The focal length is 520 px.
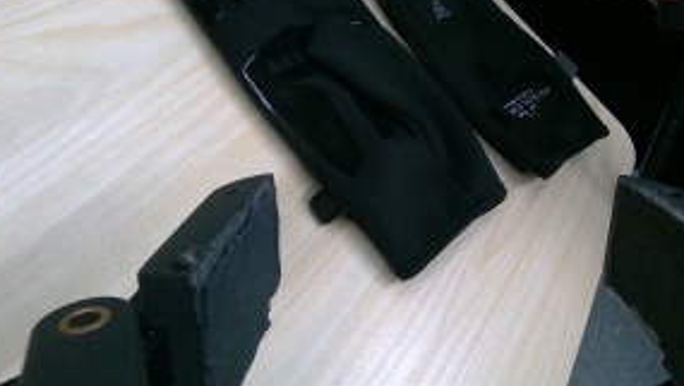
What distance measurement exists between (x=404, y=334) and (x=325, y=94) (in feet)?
0.35

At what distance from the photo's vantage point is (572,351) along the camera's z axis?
246mm

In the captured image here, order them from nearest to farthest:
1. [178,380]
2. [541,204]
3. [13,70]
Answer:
1. [178,380]
2. [13,70]
3. [541,204]

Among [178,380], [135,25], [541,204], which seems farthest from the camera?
[541,204]

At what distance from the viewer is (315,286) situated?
0.664 feet

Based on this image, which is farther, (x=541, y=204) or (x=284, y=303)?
(x=541, y=204)

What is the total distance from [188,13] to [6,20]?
0.07 m

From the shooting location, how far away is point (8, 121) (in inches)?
7.09

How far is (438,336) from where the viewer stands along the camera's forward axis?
0.709ft

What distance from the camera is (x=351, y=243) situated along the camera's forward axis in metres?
0.22

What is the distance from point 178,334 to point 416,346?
0.16 m

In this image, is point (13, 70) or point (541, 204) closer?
point (13, 70)

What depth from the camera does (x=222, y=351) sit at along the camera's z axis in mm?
72

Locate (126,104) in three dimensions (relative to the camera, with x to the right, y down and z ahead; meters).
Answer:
(-0.079, -0.033, 0.200)

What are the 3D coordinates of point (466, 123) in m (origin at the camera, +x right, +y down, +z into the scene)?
(0.063, -0.035, 0.255)

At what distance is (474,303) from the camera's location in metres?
0.23

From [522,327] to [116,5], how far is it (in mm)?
223

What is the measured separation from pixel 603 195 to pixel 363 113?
17.8 centimetres

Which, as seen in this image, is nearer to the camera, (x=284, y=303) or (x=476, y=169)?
(x=284, y=303)

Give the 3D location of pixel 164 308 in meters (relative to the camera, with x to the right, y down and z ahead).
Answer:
(-0.021, 0.014, 0.066)

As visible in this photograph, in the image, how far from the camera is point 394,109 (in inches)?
9.55

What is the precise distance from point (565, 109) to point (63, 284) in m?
0.27

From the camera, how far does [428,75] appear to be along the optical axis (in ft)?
0.86
